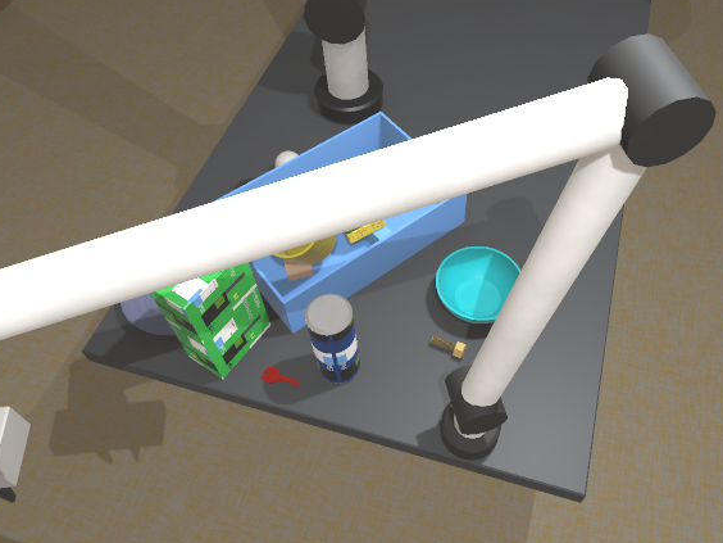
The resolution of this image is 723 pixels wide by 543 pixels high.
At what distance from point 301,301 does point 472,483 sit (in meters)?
0.710

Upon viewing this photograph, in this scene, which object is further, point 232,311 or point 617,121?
point 232,311

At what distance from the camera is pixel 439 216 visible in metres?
0.895

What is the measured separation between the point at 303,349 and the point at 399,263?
0.182 m

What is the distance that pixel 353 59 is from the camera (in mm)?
1005

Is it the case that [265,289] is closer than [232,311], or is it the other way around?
[232,311]

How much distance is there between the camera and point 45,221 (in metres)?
1.806

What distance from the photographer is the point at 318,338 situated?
2.381 feet

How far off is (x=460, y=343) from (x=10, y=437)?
0.493 metres

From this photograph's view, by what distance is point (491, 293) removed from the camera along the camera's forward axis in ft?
2.873

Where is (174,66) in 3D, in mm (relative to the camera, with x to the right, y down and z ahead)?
(-604, -667, 2149)

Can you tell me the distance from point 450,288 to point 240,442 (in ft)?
2.437

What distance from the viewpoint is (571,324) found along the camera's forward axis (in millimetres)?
845

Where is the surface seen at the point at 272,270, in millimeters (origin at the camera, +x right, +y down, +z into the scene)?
(-124, -2, 923)

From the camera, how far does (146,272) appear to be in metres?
0.381

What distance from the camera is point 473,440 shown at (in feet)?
2.403

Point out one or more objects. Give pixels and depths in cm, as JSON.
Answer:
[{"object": "box", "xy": [216, 316], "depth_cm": 75.4}, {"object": "bowl", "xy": [476, 283], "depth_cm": 88.7}, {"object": "can", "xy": [333, 338], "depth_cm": 72.1}]

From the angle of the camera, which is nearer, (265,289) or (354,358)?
(354,358)
